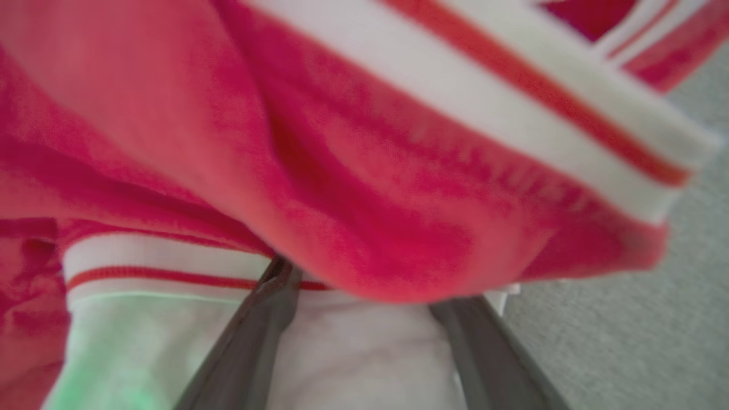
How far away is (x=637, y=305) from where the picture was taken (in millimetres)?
87

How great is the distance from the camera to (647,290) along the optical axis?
87mm

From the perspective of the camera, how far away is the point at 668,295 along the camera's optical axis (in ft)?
0.28

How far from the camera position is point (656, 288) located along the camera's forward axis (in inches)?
3.44

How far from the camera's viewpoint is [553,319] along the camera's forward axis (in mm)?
87

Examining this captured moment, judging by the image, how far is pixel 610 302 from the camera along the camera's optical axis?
3.44 inches

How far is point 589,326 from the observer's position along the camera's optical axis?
8.7 centimetres

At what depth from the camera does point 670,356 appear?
0.275ft

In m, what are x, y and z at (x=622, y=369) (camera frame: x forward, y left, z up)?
(0.084, -0.081, -0.055)

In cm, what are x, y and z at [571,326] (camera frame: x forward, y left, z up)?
(8.7, -6.5, -4.1)

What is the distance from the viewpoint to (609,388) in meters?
0.08
